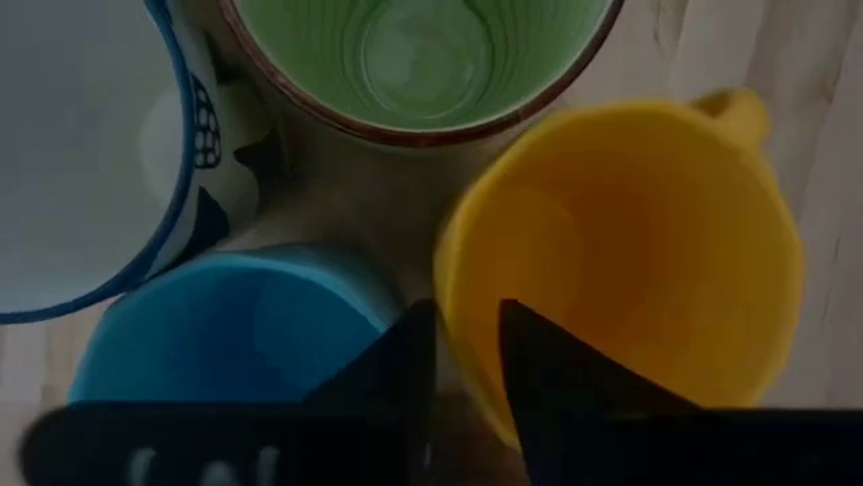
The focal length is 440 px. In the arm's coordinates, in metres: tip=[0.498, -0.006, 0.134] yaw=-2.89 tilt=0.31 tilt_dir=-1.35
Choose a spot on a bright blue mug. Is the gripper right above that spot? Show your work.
Bright blue mug: at (289, 303)
Where the gripper would land: (474, 322)
Error right in the picture ≈ -0.075 m
Error up in the picture ≈ -0.010 m, ignoring height (the point only appears above the landing spot because of the viewpoint)
Picture right, in the arm's axes = (cos(yaw), sin(yaw)) = (cos(-2.89), sin(-2.89)) = (-0.969, -0.249)
Picture up, in the arm's axes = (-sin(yaw), cos(yaw)) = (0.249, -0.969)
Move = error right × picture right + error up × picture up = -0.075 × (-0.969, -0.249) + (-0.010) × (0.249, -0.969) = (0.070, 0.028) m
Goal = tip + move = (0.498, -0.006) + (0.070, 0.028) = (0.568, 0.022) m
Length of the move = √(0.070² + 0.028²) = 0.075 m
Lined up (within 0.02 m)? 0.075 ≥ 0.02, so no
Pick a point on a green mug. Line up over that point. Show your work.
Green mug: at (421, 73)
Where the gripper would land: (474, 322)
Error right in the picture ≈ -0.016 m
Error up in the picture ≈ 0.092 m
Picture right, in the arm's axes = (cos(yaw), sin(yaw)) = (cos(-2.89), sin(-2.89)) = (-0.969, -0.249)
Picture up, in the arm's axes = (-sin(yaw), cos(yaw)) = (0.249, -0.969)
Move = error right × picture right + error up × picture up = -0.016 × (-0.969, -0.249) + 0.092 × (0.249, -0.969) = (0.038, -0.085) m
Goal = tip + move = (0.498, -0.006) + (0.038, -0.085) = (0.536, -0.091) m
Length of the move = √(0.038² + (-0.085)²) = 0.093 m
Lined up to begin with (within 0.02 m)? 0.093 ≥ 0.02, so no
